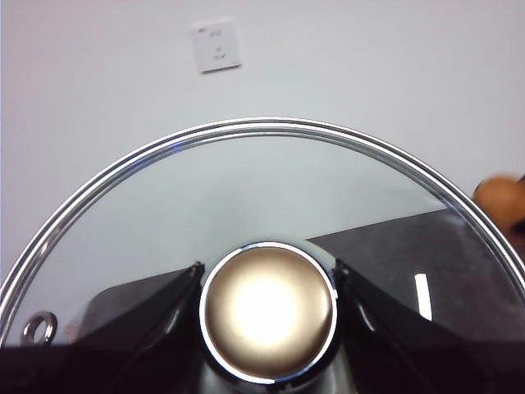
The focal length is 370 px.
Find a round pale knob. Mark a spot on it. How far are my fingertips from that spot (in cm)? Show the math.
Where the fingertips would meet: pixel (268, 272), depth: about 13.3 cm
Round pale knob: pixel (268, 313), depth: about 10.2 cm
Forward = object depth - fingertip depth = 10.2 - 13.3 = -3.1 cm
Right of the fingertips: about 0.0 cm
Down from the fingertips: about 0.5 cm
Total distance = sqrt(forward^2 + right^2 + down^2) = sqrt((-3.1)^2 + 0.0^2 + 0.5^2) = 3.1 cm
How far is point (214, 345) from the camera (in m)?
0.10
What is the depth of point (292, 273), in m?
0.11
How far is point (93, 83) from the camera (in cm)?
69.7
